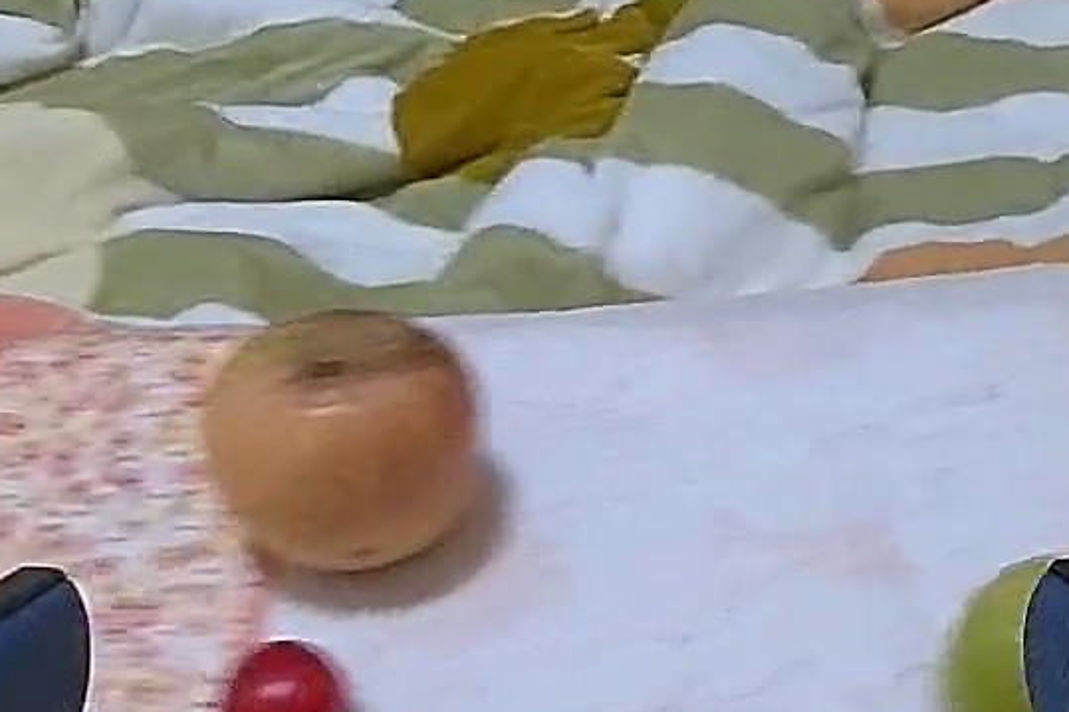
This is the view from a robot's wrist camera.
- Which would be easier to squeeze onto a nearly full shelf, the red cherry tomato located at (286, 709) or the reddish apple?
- The red cherry tomato.
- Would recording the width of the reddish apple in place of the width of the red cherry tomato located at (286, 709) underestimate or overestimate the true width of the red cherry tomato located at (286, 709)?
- Overestimate.
